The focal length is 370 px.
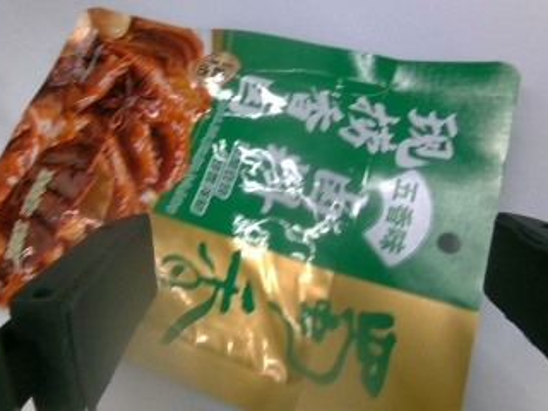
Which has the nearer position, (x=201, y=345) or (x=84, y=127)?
(x=201, y=345)

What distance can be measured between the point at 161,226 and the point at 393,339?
0.332 ft

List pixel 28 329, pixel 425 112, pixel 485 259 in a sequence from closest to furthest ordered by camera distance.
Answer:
pixel 28 329
pixel 485 259
pixel 425 112

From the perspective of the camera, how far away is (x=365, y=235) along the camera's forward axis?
0.477ft

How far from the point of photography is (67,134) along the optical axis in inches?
7.24

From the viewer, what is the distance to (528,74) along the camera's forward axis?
16.9 centimetres

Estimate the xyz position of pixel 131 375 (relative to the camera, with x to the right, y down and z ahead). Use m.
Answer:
(-0.057, 0.068, 0.150)

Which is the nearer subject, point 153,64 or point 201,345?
point 201,345

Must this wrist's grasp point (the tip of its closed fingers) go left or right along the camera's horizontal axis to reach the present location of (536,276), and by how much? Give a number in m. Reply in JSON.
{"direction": "right", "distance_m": 0.042}

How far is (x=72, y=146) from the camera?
18.0cm

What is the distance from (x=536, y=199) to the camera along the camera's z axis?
0.150 m

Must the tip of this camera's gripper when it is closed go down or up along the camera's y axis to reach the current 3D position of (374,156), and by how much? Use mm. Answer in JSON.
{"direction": "up", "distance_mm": 27}

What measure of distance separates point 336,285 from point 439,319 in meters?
0.038

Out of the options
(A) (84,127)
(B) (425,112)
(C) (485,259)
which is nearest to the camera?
(C) (485,259)

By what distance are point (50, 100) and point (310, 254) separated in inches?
6.30

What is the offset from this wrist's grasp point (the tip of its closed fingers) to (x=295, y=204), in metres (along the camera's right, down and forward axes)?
(-0.003, -0.007, 0.042)

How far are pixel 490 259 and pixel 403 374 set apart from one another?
60 millimetres

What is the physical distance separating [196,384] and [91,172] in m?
0.104

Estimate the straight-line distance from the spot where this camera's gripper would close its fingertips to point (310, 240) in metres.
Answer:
0.037

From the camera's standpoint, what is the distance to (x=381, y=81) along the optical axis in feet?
0.546

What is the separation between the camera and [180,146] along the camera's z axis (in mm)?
170

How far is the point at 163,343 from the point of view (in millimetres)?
149

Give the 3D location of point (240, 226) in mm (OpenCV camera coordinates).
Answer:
(-14, 9, 154)

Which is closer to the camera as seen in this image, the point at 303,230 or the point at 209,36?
the point at 303,230

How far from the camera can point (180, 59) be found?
0.627 feet

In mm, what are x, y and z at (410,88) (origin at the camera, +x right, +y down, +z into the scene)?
(60, -52, 162)
